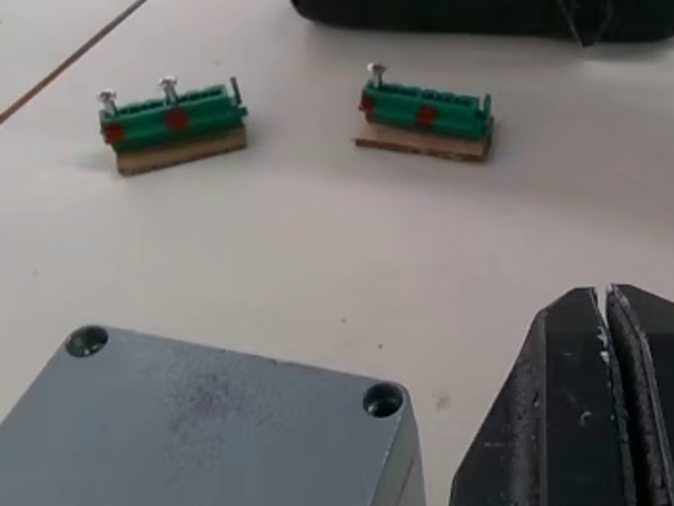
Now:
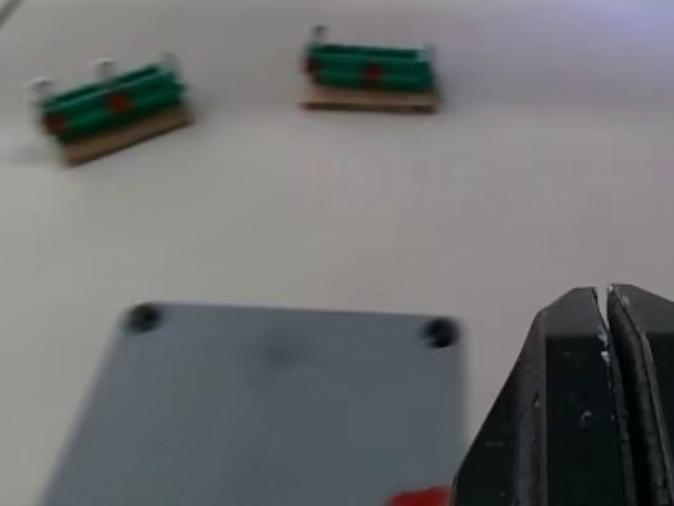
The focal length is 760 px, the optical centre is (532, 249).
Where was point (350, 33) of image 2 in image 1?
[418, 75]
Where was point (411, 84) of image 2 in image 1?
[463, 132]
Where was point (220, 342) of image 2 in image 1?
[159, 378]
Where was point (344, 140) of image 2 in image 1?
[385, 181]
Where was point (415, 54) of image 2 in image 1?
[472, 102]
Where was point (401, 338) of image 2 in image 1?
[346, 401]
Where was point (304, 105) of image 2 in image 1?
[356, 142]
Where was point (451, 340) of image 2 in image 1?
[393, 409]
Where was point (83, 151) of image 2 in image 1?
[135, 163]
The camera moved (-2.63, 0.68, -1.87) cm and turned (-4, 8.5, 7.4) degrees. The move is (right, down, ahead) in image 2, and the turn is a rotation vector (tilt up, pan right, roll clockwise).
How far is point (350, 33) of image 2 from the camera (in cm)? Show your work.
In image 1: (418, 75)
Lens distortion: small
Without the rotation = (418, 75) rotated by (4, -8.5, -7.4) degrees = (270, 35)
Shift in x = 270 - 350 = -80 px
Pixels from centre = 270 - 532 = -262 px
Depth = (focal length * move right - pixels from centre * move ahead) / shift = (760 * (-2.63) - (-262) * (-1.87)) / (-80) = (-1998.8 - 489.94) / (-80) = -2488.74 / (-80) = 31.1 cm
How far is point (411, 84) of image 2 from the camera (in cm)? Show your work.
In image 1: (463, 132)
Lens distortion: small
Without the rotation = (463, 132) rotated by (4, -8.5, -7.4) degrees = (327, 91)
Shift in x = 327 - 411 = -84 px
Pixels from centre = 327 - 532 = -205 px
Depth = (focal length * move right - pixels from centre * move ahead) / shift = (760 * (-2.63) - (-205) * (-1.87)) / (-84) = (-1998.8 - 383.35) / (-84) = -2382.15 / (-84) = 28.4 cm
